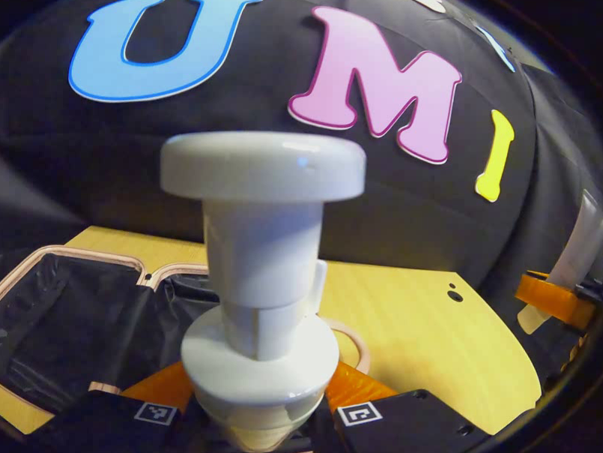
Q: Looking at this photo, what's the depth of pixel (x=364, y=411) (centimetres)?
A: It's about 6.3 centimetres away.
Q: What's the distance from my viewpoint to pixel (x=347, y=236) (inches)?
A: About 21.3 inches.
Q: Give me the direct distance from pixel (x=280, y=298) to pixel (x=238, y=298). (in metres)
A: It's about 0.011 metres.
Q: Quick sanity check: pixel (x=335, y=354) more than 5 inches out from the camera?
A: no
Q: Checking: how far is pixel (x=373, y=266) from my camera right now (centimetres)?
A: I'd estimate 63.2 centimetres.
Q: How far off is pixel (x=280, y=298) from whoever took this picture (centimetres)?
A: Estimated at 6.0 centimetres.
